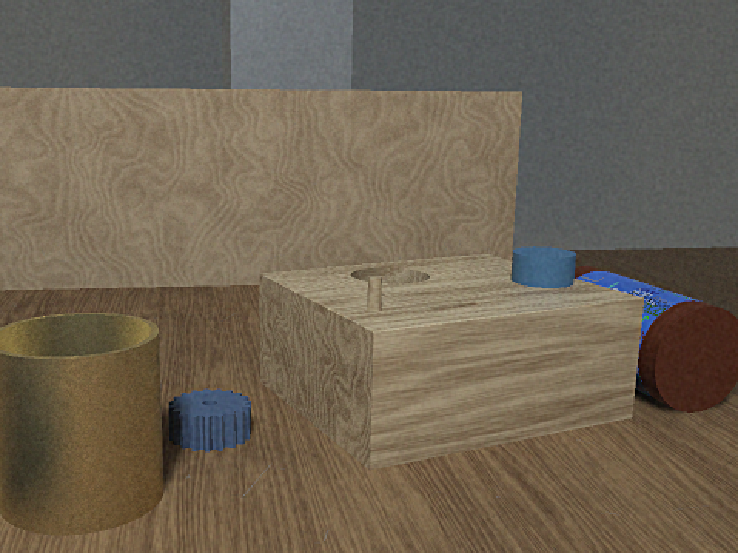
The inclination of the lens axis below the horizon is 12 degrees.
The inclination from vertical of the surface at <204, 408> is 87 degrees.
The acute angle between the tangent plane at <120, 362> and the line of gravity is 0 degrees.
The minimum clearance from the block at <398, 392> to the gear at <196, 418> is 1.4 inches.
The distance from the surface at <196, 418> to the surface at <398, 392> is 4.2 inches.
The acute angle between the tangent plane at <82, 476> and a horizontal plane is 90 degrees.
